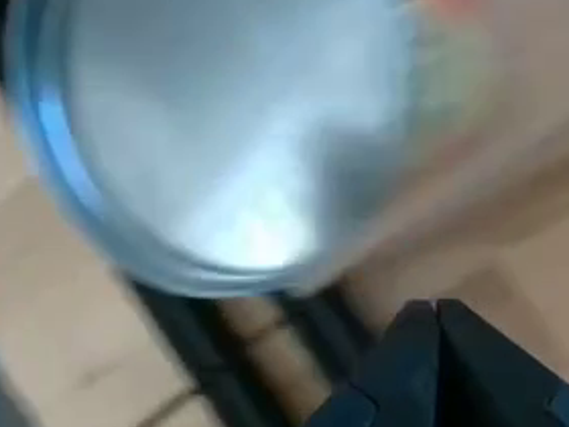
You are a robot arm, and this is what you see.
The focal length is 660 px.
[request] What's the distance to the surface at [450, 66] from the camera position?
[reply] About 0.18 m.
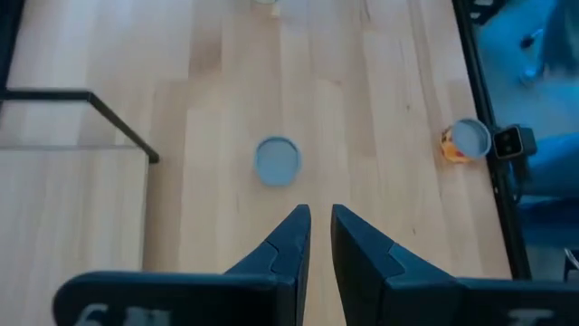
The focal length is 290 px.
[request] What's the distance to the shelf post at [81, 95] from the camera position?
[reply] About 0.23 m.
